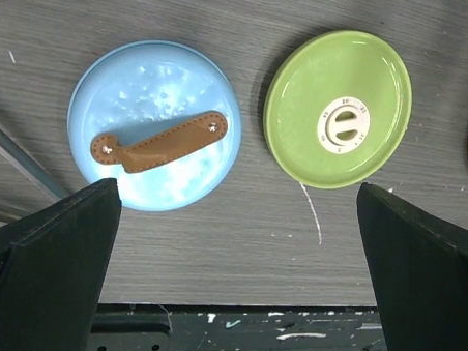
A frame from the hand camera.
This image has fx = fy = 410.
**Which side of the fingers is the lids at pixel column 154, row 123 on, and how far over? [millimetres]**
left by 51

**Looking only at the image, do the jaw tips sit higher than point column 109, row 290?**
yes

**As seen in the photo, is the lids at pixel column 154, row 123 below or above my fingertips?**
above

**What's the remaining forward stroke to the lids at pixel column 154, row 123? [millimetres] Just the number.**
80

